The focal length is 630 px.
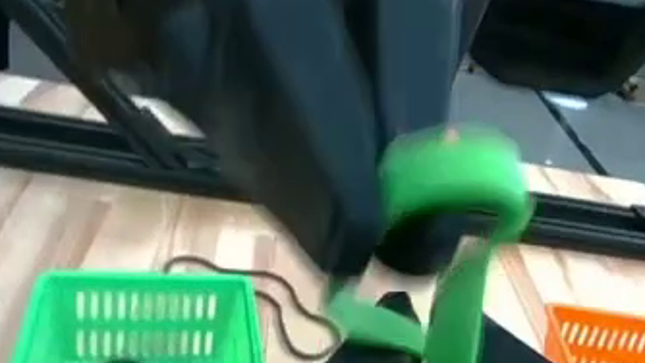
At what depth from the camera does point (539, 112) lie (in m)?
3.65

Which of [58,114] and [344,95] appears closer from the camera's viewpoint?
[344,95]

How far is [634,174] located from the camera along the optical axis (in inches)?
121.01

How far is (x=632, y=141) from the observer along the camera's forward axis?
3.52 meters

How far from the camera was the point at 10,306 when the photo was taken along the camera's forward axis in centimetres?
39.5

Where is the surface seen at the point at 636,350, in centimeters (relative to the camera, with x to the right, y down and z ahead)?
(21.2, 11.4, 40.4)

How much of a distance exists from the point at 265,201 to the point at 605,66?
4.47 inches

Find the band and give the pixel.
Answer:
(437, 329)

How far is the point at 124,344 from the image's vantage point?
365 mm

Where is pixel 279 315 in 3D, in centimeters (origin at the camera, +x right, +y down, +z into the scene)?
(-2.9, 9.1, 42.8)

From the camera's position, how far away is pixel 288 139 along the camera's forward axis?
67 millimetres

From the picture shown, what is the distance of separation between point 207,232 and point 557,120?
3.35 metres

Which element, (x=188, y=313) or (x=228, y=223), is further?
(x=228, y=223)

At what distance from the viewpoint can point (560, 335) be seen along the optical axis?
375 millimetres

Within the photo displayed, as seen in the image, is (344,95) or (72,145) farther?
(72,145)

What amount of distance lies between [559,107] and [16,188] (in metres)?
3.66

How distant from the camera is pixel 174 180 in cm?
54.2

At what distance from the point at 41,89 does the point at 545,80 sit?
0.63m
